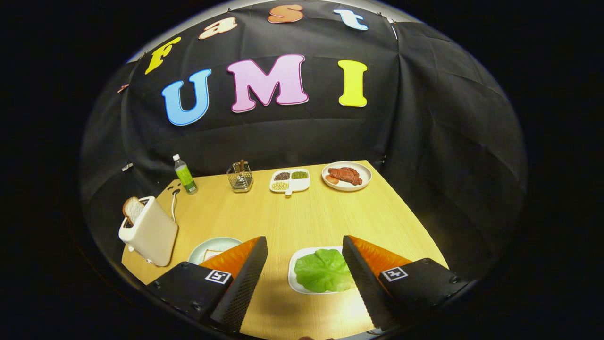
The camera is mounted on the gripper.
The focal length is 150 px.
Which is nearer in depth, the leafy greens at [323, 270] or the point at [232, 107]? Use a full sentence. Weighing the leafy greens at [323, 270] against the point at [232, 107] for camera distance, the nearer is the leafy greens at [323, 270].
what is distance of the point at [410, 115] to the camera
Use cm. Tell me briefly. The depth of the point at [410, 115] is 68.6 centimeters.
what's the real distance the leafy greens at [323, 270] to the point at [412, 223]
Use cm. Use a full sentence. The leafy greens at [323, 270] and the point at [412, 223] are 31.0 centimeters apart.
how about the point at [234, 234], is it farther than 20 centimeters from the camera Yep
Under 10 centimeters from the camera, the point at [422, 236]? Nope
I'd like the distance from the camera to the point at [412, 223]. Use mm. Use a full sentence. The z-distance from the camera to the point at [412, 223] is 365 millimeters.
